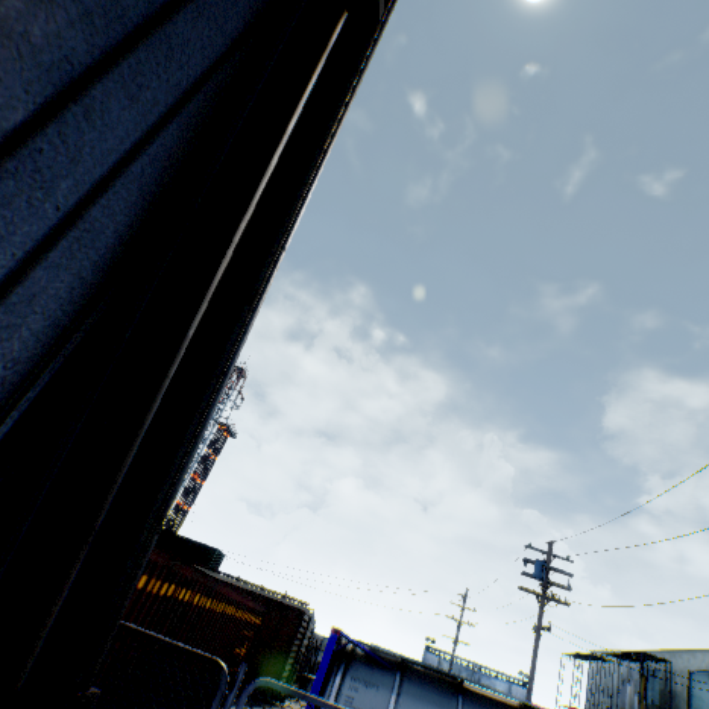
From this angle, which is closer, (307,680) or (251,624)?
(251,624)

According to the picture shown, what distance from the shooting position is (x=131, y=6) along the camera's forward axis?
80.8 inches

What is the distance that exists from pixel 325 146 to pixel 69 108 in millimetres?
1816

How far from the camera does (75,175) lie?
202cm

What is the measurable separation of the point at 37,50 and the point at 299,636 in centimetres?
2397

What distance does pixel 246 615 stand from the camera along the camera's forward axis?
43.5ft

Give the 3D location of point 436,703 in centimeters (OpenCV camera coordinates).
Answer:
(192, 802, 1064)

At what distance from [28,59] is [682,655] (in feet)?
145

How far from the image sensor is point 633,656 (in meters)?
37.0

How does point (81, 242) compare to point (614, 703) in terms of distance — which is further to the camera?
point (614, 703)

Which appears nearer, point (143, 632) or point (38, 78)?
point (38, 78)

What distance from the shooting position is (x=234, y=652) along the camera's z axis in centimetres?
1316

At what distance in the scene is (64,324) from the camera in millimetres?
2187

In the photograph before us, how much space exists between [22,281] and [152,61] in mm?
1109

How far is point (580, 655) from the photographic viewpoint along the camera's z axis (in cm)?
4125

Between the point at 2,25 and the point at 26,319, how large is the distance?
97 centimetres

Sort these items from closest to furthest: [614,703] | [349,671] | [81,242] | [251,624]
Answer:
[81,242] → [349,671] → [251,624] → [614,703]

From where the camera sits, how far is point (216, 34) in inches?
102

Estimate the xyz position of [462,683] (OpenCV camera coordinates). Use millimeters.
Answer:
(2588, 7798, 10942)

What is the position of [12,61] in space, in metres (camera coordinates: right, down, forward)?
(-1.07, -0.92, 1.68)

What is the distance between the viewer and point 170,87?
2393mm

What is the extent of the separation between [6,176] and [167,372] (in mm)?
1301

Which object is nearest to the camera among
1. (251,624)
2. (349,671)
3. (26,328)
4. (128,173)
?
(26,328)
